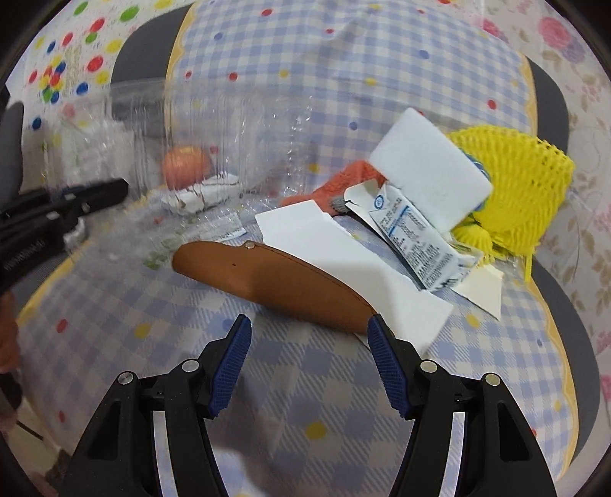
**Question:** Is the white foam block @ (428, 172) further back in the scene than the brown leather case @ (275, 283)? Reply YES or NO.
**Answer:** YES

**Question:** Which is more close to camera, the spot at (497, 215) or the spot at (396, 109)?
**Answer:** The spot at (497, 215)

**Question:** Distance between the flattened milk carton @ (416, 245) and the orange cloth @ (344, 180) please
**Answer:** 14.4 cm

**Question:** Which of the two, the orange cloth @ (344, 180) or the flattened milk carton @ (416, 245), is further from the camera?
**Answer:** The orange cloth

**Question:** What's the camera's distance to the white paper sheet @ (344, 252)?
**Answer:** 19.8 cm

